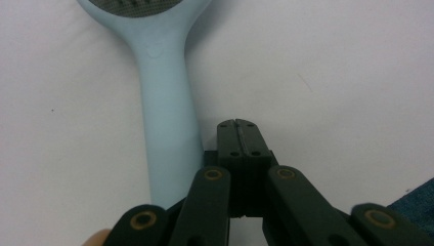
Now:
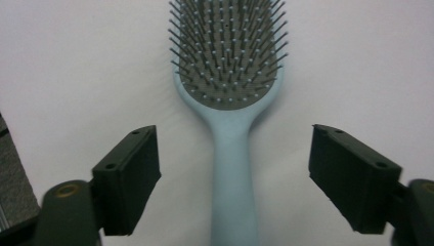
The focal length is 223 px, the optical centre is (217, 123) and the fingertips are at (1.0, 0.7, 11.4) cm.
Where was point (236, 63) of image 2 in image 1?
out of view
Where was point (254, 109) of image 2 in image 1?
[183, 9]
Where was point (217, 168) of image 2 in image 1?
[145, 99]
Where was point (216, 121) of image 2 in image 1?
[132, 34]
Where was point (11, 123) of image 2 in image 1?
out of view
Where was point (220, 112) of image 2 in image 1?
[135, 20]
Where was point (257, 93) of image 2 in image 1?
out of view
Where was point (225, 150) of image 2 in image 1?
[152, 72]
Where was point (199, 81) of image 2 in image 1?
out of view
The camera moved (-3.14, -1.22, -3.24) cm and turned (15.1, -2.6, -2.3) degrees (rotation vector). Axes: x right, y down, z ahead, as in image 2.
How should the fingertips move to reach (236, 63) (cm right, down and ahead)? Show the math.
Match in image 1: out of view, so can't triangulate
Depth by eye ≈ 12.1 cm
Right of the camera = (x − centre x) × depth ÷ focal length = (236 − 217) × 12.1 ÷ 223 = 1.0 cm
Down from the camera = (y − centre y) × depth ÷ focal length = (63 − 123) × 12.1 ÷ 223 = -3.3 cm
Offset = (right, down, depth) − fingertips = (1.0, -3.3, 12.1) − (1.0, 0.7, 11.4) = (0.0, -4.0, 0.7) cm
Is that point where the fingertips would close? no
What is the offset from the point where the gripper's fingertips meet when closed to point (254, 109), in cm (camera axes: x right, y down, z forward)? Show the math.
Match in image 1: (183, 9)
Lens distortion: small
Corrected for the turn = (183, 9) rotated by (-15.1, 2.6, 2.3) degrees = (199, 75)
Shift in x = 199 − 254 = -55 px
Pixels from centre = 199 − 217 = -18 px
Depth = (focal length × move right − pixels from centre × move ahead) ÷ shift = (223 × (-3.14) − (-18) × (-3.24)) ÷ (-55) = (-700.22 − 58.32) ÷ (-55) = -758.54 ÷ (-55) = 13.8 cm
Right of the camera = (x − centre x) × depth ÷ focal length = (254 − 217) × 13.8 ÷ 223 = 2.3 cm
Down from the camera = (y − centre y) × depth ÷ focal length = (109 − 123) × 13.8 ÷ 223 = -0.9 cm
Offset = (right, down, depth) − fingertips = (2.3, -0.9, 13.8) − (1.0, 0.7, 11.4) = (1.3, -1.6, 2.4) cm
Is that point where the fingertips would close? no
